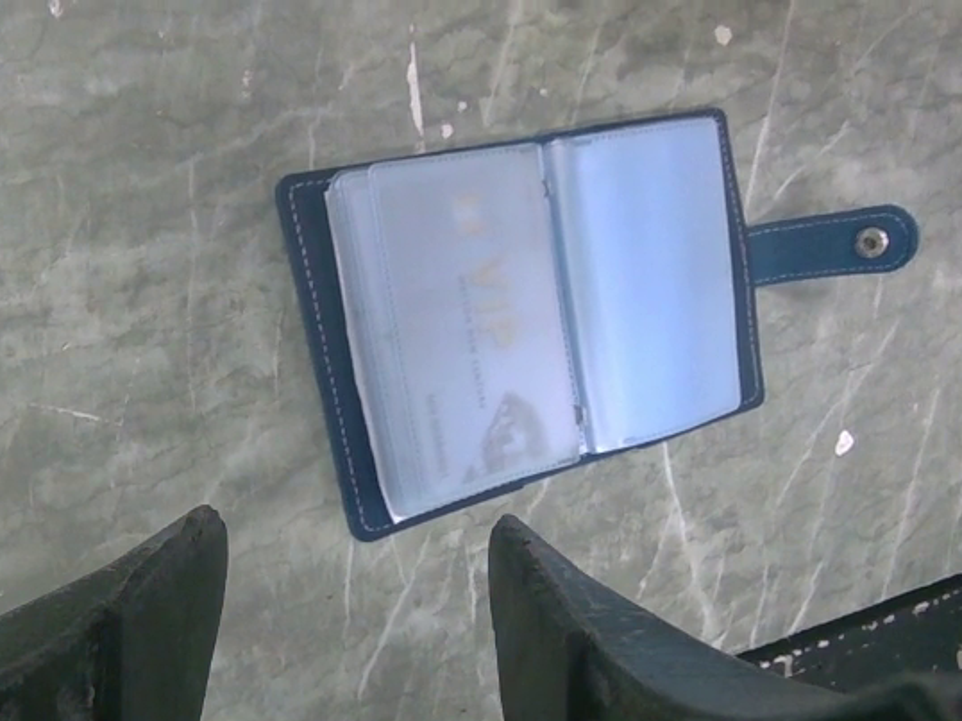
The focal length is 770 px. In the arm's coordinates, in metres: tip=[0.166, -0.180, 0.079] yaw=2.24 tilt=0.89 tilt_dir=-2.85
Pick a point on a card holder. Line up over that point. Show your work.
Card holder: pixel (644, 356)
Where the gripper would land: (258, 477)
Error right in the image ≈ 0.119 m
Error up in the image ≈ 0.035 m
Image right, in the arm's axes = (cos(yaw), sin(yaw)) = (cos(2.24), sin(2.24)) = (-0.620, 0.784)
Image up, in the arm's axes = (-sin(yaw), cos(yaw)) = (-0.784, -0.620)
Move = error right × image right + error up × image up = 0.119 × (-0.620, 0.784) + 0.035 × (-0.784, -0.620) = (-0.101, 0.072) m
Target = tip + move = (0.166, -0.180) + (-0.101, 0.072) = (0.065, -0.108) m
Length of the move = √((-0.101)² + 0.072²) = 0.124 m
Already lined up (within 0.02 m)? 0.124 ≥ 0.02, so no
